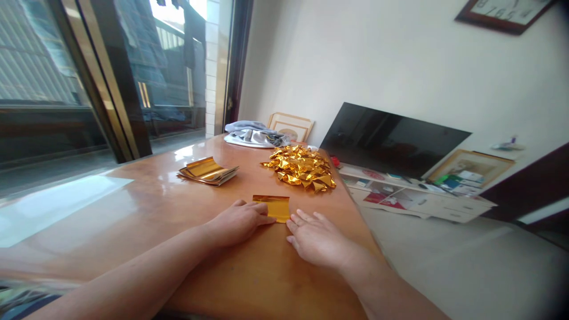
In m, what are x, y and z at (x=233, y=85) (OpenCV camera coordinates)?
(-0.446, -0.894, 1.219)

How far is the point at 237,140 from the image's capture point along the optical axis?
2.954 feet

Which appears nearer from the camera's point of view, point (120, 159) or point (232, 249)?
point (232, 249)

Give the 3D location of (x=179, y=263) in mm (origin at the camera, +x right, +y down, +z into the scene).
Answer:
(-152, 188, 204)

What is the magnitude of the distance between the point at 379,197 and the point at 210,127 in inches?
90.68

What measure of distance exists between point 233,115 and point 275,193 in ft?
4.11

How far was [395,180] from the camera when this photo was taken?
160.3 cm

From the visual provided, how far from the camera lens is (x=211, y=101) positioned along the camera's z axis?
1.34 metres

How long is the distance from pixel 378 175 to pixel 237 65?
1.92 m

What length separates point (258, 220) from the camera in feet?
0.97

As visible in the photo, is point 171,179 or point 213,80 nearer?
point 171,179

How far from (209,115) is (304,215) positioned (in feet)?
5.23

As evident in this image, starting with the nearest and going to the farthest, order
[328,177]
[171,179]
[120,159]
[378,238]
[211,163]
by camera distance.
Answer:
[171,179] → [211,163] → [328,177] → [120,159] → [378,238]

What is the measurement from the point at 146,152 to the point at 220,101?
35.25 inches

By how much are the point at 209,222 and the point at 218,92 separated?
4.819 feet

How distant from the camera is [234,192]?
436 millimetres

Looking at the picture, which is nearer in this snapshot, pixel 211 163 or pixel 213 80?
pixel 211 163

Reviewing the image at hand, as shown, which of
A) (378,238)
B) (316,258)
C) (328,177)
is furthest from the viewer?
(378,238)

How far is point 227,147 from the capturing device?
4.946 feet

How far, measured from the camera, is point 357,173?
5.047 ft

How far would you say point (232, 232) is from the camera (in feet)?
0.82

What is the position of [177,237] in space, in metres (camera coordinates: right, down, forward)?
(-0.169, 0.151, 0.222)

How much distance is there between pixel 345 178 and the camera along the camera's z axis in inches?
60.94
